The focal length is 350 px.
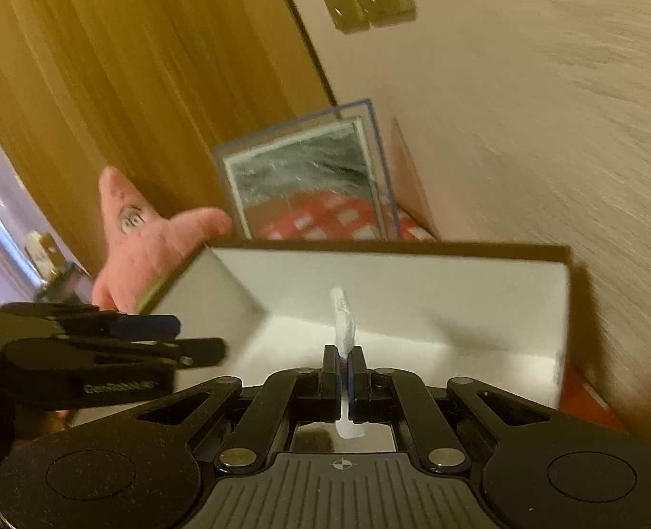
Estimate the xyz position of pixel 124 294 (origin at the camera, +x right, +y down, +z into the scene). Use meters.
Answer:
(-0.265, 0.039, 0.415)

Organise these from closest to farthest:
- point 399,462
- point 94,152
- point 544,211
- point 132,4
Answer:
point 399,462, point 544,211, point 132,4, point 94,152

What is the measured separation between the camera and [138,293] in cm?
41.3

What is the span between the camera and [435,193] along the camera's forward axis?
362 millimetres

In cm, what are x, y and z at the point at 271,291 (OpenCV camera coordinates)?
(-5.6, 2.8, 37.0)

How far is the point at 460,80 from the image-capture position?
211 mm

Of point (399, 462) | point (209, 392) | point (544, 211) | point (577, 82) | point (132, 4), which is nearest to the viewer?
point (399, 462)

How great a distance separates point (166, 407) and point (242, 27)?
51.7 cm

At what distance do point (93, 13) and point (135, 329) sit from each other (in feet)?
1.53

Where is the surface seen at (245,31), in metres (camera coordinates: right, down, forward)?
(-0.118, -0.335, 0.425)

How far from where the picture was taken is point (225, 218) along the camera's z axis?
0.50 m

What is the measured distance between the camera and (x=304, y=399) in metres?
0.09

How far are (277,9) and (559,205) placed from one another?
464 mm

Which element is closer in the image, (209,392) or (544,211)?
(209,392)

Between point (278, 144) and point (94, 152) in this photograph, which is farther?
point (94, 152)

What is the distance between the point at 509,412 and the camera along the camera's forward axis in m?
0.07

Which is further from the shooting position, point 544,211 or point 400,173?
point 400,173

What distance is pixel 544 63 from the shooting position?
0.13 meters

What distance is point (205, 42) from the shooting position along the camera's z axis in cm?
41.6

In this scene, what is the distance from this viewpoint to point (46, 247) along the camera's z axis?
0.78 meters

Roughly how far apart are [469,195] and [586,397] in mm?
195

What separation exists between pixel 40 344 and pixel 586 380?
0.35m

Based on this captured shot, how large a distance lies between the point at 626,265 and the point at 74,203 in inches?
25.96
